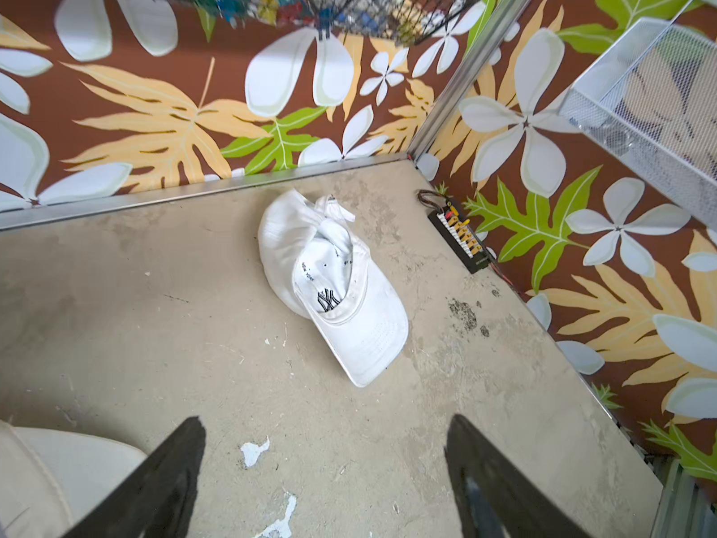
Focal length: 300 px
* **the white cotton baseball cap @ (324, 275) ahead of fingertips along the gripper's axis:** 33 centimeters.
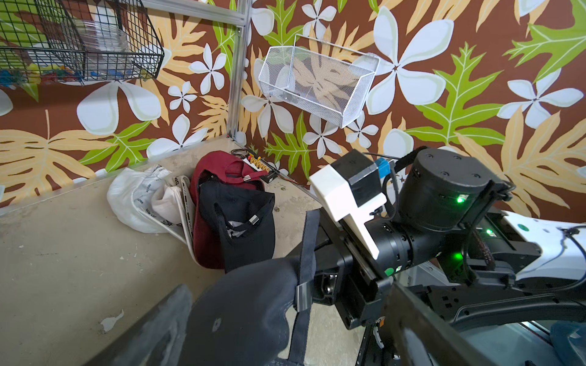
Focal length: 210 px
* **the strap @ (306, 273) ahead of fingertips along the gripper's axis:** 6 centimeters.
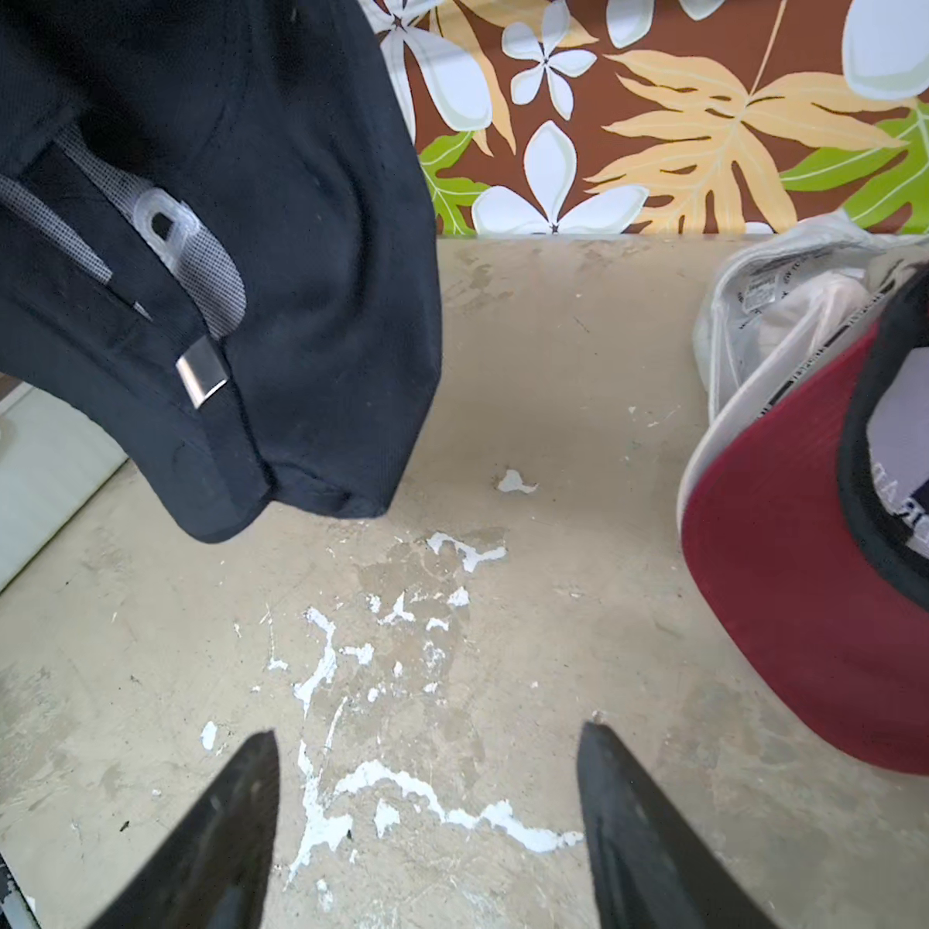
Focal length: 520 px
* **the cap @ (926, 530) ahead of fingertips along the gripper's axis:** 17 centimeters.
